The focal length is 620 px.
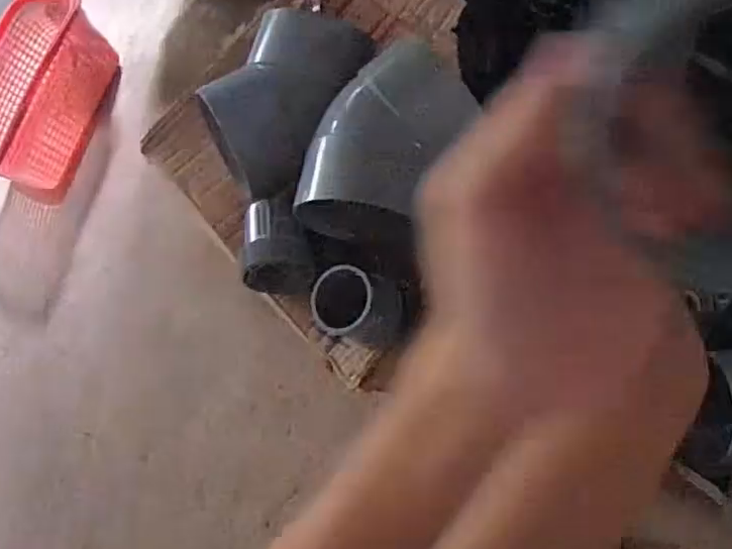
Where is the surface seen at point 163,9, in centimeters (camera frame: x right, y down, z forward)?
(-51.9, -64.2, 137.5)

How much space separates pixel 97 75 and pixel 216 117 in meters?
0.755

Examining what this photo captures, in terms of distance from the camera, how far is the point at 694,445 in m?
0.616

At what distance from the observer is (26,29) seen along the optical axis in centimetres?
121.9

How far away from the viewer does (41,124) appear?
1175 millimetres

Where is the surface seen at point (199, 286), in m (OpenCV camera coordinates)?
(-0.315, 0.022, 1.141)

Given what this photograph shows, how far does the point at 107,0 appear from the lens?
1461 millimetres

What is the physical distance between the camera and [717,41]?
1.825ft

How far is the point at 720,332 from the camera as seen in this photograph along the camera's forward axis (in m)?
0.580

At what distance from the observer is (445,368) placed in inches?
8.43

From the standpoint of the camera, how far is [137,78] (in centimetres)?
135.5

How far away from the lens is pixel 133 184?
1.272 m

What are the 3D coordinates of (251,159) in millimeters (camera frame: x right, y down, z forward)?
(-130, -127, 681)
